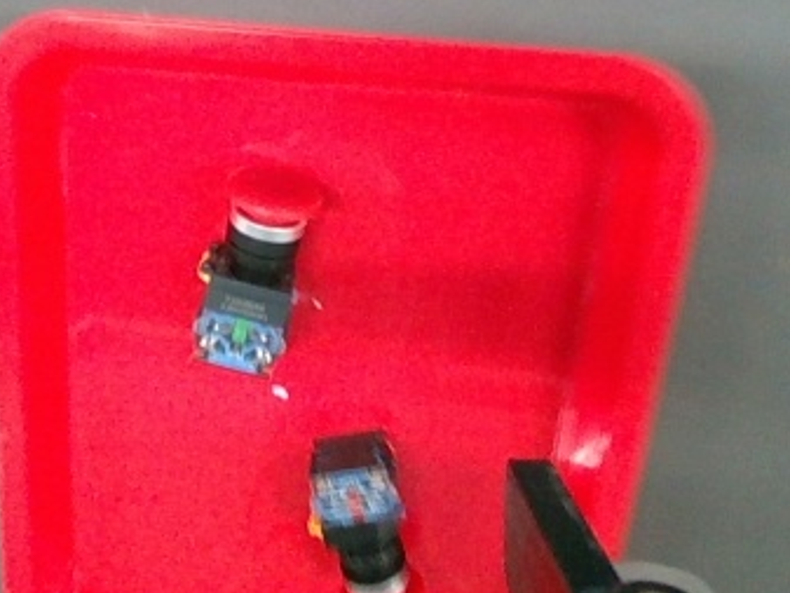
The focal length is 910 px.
What lateral and vertical jog brings the TCP onto the line toward the red tray at (493, 261)? Answer: Right 8.8 centimetres, up 1.1 centimetres.
In the direction the gripper is pointing, how far off is the red tray at (493, 261)? Answer: 20.5 centimetres.
